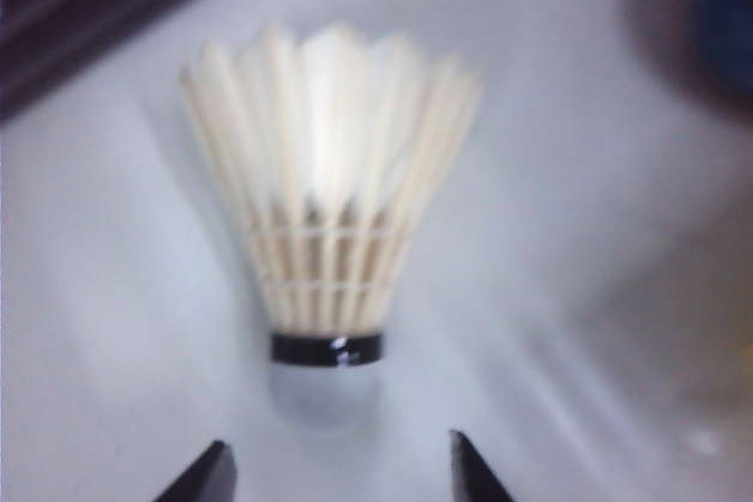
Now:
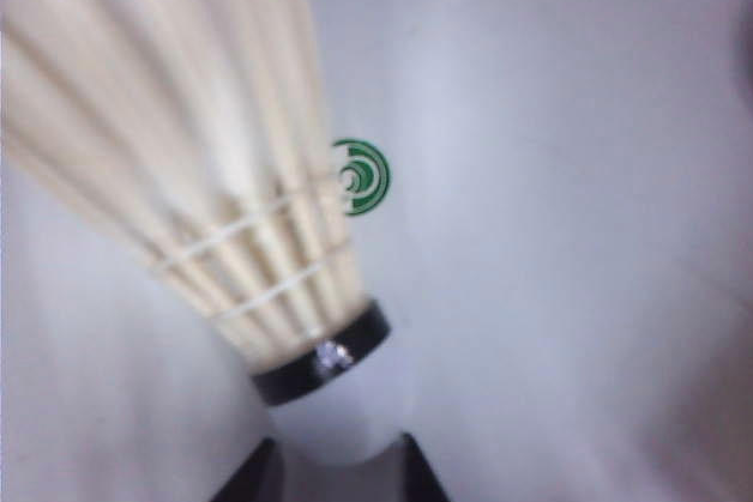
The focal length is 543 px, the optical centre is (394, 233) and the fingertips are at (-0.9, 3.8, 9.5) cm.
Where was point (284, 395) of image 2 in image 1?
[287, 359]
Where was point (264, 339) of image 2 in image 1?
[290, 314]
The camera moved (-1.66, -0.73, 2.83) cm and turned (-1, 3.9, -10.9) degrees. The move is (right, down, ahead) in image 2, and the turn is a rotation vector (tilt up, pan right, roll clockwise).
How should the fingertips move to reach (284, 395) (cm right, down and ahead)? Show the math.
In image 1: (287, 359)
Lens distortion: small
Without the rotation = (287, 359) rotated by (1, -3.9, 10.9) degrees = (227, 325)
Disparity in y = 325 - 395 = -70 px
Pixels from centre = 325 - 233 = 92 px
Depth = (focal length × move down - pixels from centre × move ahead) / disparity = (543 × (-0.73) - 92 × 2.83) / (-70) = (-396.39 - 260.36) / (-70) = -656.75 / (-70) = 9.4 cm
Right of the camera = (x - centre x) × depth / focal length = (284 - 394) × 9.4 / 543 = -1.9 cm
Down from the camera = (y - centre y) × depth / focal length = (395 - 233) × 9.4 / 543 = 2.8 cm
Offset = (right, down, depth) - fingertips = (-1.9, 2.8, 9.4) - (-0.9, 3.8, 9.5) = (-1.0, -1.0, -0.1) cm
Would closing now pinch that exact spot? yes
